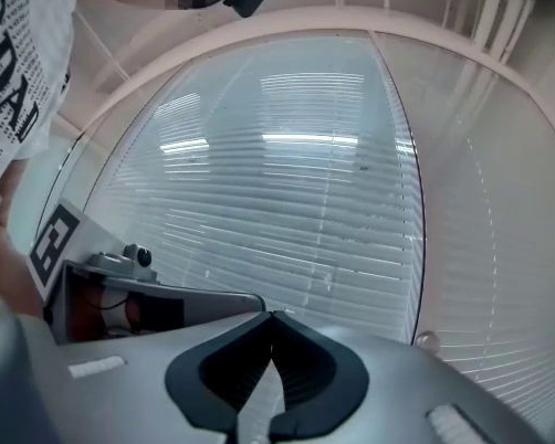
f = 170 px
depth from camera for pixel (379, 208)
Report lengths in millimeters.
284 mm
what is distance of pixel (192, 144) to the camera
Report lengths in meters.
0.505 m
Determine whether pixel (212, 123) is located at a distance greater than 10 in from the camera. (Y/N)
Y
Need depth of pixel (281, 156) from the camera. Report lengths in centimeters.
38.5 cm
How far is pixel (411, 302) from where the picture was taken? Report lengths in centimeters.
21.3 cm
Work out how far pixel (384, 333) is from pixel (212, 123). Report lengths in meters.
0.727 m
